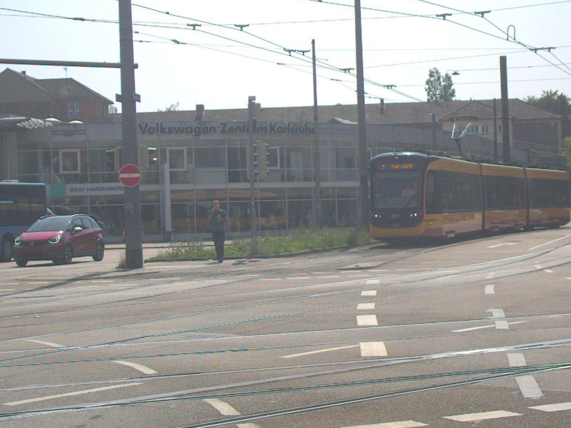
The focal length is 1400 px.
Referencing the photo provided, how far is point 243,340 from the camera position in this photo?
15.7 metres

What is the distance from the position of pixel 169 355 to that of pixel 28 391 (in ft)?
9.32

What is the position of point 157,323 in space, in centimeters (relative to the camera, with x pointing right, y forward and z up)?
(-169, 1860, -144)

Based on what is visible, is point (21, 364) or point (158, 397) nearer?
point (158, 397)

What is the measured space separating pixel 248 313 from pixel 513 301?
12.7 feet

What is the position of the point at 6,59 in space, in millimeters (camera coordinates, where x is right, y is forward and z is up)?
(-7549, 37720, 4157)

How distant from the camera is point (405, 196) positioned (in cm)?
5066

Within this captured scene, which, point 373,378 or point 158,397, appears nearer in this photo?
point 158,397

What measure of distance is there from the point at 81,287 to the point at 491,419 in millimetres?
19115

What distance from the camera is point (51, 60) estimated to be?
37431 mm

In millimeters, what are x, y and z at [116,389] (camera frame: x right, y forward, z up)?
(-1396, 11567, -1442)

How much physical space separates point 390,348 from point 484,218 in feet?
147

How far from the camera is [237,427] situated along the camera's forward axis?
9486 mm

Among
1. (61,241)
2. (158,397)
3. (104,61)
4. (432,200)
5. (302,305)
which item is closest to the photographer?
(158,397)

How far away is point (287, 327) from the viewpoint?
17388mm

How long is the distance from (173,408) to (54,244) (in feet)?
109

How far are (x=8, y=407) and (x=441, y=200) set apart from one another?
41.1 meters

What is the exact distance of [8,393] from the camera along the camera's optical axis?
11.5 metres

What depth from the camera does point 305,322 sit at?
1790 centimetres

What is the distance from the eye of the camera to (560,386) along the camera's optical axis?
36.4ft

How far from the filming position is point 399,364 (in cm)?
1299

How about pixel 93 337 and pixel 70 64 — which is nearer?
pixel 93 337

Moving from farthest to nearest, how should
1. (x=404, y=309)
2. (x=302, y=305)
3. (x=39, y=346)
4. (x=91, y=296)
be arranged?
(x=91, y=296)
(x=302, y=305)
(x=404, y=309)
(x=39, y=346)
